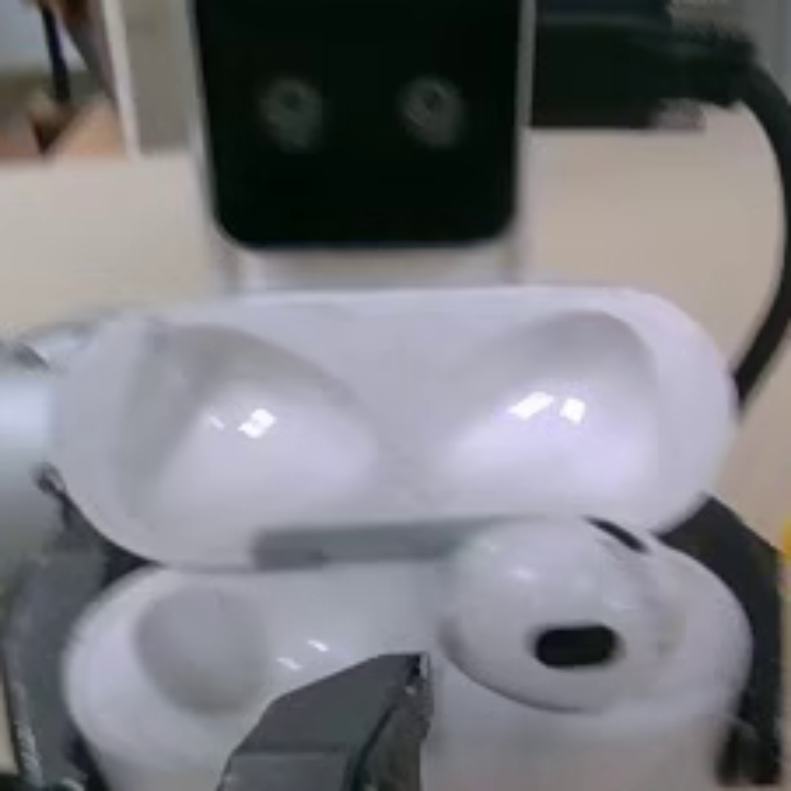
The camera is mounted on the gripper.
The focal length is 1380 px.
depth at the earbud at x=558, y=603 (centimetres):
11.7
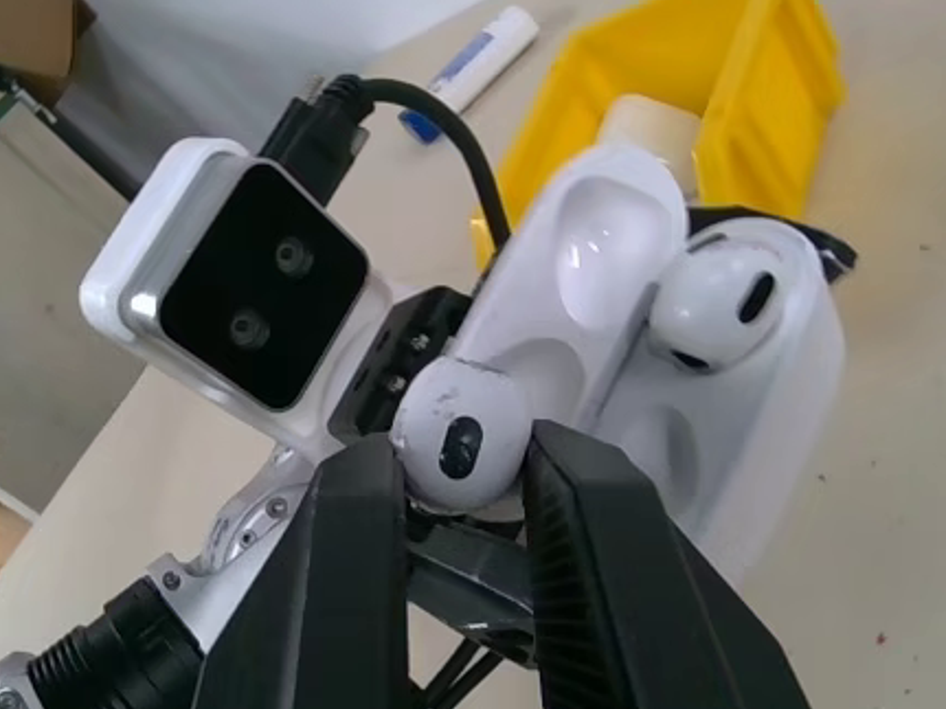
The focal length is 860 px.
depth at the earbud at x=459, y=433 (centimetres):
9.9
